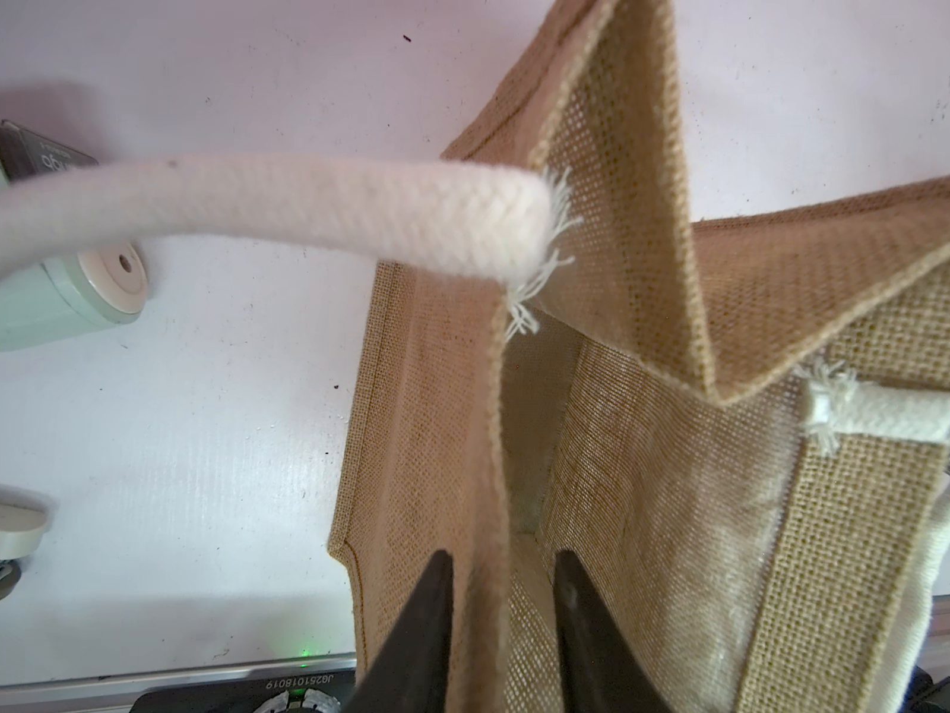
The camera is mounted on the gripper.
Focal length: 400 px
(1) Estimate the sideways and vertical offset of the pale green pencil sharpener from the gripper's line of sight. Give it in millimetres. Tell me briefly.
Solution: Slide 192 millimeters left and 28 millimeters up.
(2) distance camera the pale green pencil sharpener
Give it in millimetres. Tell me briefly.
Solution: About 181 millimeters from the camera.
